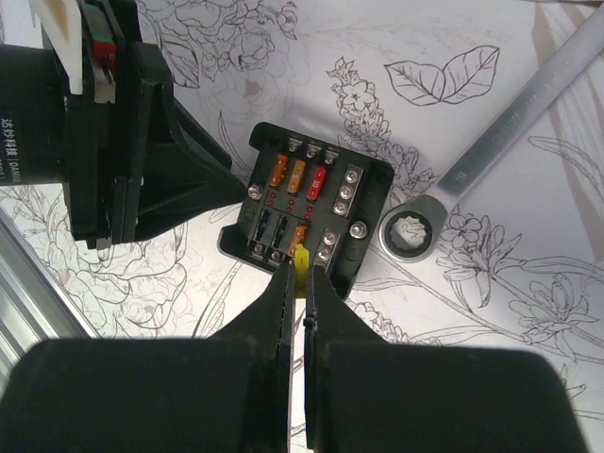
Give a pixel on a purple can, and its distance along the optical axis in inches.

no purple can visible

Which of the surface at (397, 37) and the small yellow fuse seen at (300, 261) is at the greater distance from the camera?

the surface at (397, 37)

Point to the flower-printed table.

(528, 312)

